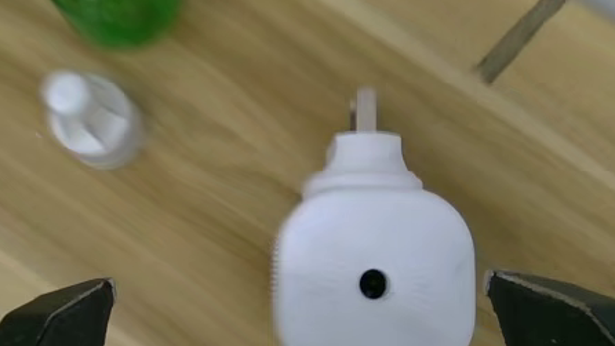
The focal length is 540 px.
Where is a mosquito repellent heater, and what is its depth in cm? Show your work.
Position in the image: (374, 254)
Opposite edges: (277, 237), (470, 237)
Size in the image = 470 - 277 = 193 px
Real size ≈ 4.7 cm
Distance from the camera = focal length · real size / size in the image = 540 · 4.7 / 193 = 13.2 cm
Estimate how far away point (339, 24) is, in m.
0.20
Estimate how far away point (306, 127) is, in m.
0.20
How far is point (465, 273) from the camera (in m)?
0.13
